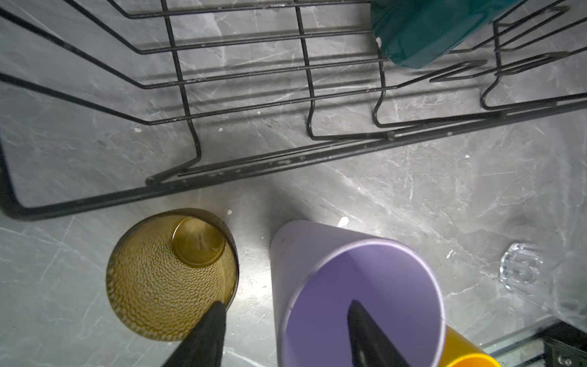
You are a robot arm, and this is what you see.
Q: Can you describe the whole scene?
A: A black wire rack holding a teal item stands on a grey, veined surface. Beside it are a textured amber glass, a lilac cup, part of a yellow item and a clear glass object. Dark gripper fingers reach in from the bottom edge.
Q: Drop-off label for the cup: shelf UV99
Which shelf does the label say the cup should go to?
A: Shelf UV99
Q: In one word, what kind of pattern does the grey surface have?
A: Marbled
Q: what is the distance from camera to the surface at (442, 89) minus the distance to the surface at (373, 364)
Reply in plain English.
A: The range offset of the surface at (442, 89) beyond the surface at (373, 364) is 7.4 inches.
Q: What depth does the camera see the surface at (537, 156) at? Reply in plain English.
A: The photo places the surface at (537, 156) at a depth of 11.5 inches.
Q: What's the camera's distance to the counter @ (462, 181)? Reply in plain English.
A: The photo places the counter @ (462, 181) at a depth of 10.5 inches.
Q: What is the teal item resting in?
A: A black wire rack
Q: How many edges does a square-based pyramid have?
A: Eight
